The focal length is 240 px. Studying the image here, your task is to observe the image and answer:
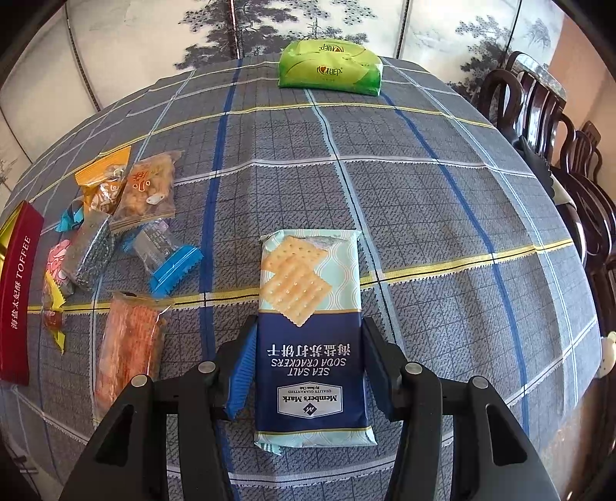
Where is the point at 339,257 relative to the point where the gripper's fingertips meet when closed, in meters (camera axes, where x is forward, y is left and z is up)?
(0.002, -0.016, 0.039)

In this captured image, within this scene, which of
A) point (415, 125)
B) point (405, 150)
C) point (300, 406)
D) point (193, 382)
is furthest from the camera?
point (415, 125)

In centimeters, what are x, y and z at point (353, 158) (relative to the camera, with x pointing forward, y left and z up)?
(18.7, -3.8, 8.8)

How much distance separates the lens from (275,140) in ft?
0.647

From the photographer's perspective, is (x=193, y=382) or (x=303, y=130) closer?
(x=193, y=382)

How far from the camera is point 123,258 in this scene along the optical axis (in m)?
0.143

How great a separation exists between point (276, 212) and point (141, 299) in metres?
0.106

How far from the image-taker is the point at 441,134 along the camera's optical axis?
22.0cm

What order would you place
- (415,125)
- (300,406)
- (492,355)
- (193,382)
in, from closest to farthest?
(193,382) < (300,406) < (492,355) < (415,125)

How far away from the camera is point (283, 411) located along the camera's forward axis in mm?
91

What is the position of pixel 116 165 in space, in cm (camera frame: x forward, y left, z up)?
(15.3, 17.8, 8.9)

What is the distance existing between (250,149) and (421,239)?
160mm

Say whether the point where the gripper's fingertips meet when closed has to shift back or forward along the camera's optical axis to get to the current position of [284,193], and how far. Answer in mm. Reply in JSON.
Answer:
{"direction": "forward", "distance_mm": 38}

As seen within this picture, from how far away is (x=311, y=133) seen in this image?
0.667 feet

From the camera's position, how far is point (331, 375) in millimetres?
99

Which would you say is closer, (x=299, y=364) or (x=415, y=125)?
(x=299, y=364)

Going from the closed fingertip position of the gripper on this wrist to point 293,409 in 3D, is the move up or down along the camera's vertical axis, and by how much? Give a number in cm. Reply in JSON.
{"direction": "down", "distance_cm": 3.0}

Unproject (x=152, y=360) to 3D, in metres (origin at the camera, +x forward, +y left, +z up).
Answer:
(0.103, 0.087, -0.055)

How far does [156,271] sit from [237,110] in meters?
0.213

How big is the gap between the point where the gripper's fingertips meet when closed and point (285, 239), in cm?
5.1

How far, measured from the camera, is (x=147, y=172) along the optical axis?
0.150 m

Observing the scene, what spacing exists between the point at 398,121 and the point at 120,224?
0.947 ft

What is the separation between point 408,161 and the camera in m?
0.190

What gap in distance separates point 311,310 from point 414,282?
70 mm

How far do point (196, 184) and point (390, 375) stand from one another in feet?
0.622

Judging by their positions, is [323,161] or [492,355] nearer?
[492,355]

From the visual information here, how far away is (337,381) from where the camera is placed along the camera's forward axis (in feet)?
0.319
